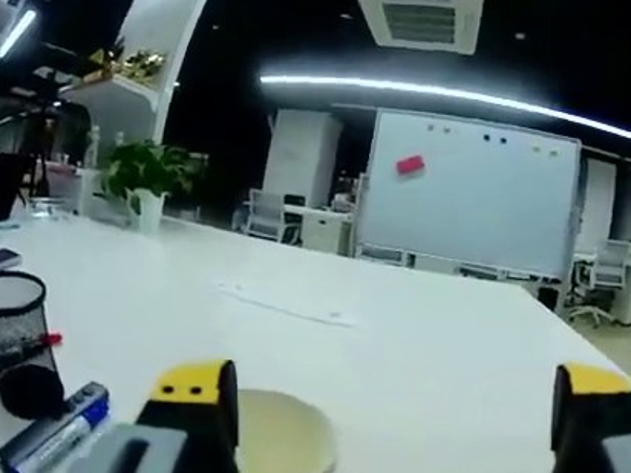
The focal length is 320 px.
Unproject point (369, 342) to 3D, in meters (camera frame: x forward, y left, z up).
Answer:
(0.466, -0.076, -0.160)

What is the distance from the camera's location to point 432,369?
15.05 inches

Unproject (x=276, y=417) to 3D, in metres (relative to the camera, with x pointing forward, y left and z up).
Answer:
(0.152, 0.026, -0.095)

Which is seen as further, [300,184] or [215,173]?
[300,184]

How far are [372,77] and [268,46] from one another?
57.22 inches

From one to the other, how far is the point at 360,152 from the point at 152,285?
599.2 cm

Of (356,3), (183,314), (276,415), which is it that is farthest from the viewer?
(356,3)

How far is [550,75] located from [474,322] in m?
3.441

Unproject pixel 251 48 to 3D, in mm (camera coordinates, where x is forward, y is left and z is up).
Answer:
(3515, 930, 2289)

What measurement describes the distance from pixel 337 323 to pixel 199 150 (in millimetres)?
5281

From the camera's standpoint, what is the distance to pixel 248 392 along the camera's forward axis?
0.539ft

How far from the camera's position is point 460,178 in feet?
3.921

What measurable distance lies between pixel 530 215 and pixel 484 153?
1.053ft

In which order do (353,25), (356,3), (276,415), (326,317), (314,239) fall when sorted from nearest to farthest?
(276,415), (326,317), (356,3), (353,25), (314,239)

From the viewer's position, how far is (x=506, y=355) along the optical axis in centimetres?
41.4

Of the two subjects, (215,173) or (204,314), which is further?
(215,173)

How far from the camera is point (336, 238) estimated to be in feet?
11.120

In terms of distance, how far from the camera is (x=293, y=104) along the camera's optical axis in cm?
589.6

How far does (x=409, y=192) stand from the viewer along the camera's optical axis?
1.280 metres

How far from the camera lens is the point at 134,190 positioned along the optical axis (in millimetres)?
1002

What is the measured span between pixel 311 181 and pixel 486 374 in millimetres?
5789

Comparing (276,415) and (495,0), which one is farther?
(495,0)

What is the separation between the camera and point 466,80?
10.709 ft
